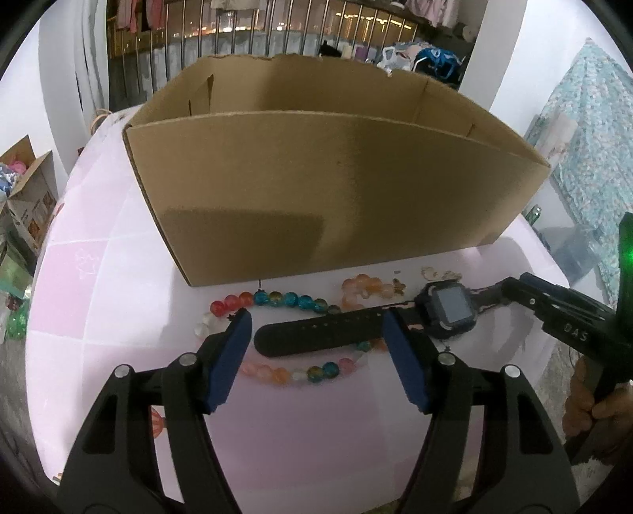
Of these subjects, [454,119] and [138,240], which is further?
[454,119]

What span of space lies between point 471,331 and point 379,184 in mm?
140

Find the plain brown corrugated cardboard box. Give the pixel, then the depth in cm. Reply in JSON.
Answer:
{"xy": [336, 190], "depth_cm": 10.8}

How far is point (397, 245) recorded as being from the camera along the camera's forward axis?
0.167m

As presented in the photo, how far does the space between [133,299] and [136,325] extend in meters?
0.021

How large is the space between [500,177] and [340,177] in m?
0.117

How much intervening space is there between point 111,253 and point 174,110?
129 millimetres

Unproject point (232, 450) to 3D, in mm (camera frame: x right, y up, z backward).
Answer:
(-46, -107, -93)

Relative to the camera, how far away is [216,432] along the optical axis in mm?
97

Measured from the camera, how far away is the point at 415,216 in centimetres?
14.0

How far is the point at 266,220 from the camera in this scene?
0.377 ft

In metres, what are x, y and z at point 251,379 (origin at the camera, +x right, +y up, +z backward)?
(-0.037, -0.071, -0.120)

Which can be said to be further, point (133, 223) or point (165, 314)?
point (133, 223)

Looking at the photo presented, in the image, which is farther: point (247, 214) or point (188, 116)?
point (188, 116)

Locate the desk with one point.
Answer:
[99, 277]

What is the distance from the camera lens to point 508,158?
10.9 cm

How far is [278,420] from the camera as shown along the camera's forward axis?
0.356 feet

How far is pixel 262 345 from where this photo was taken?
0.426 ft

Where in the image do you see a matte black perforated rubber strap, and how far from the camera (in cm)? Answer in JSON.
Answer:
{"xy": [323, 333], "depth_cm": 13.4}

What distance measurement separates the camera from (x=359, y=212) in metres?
0.125
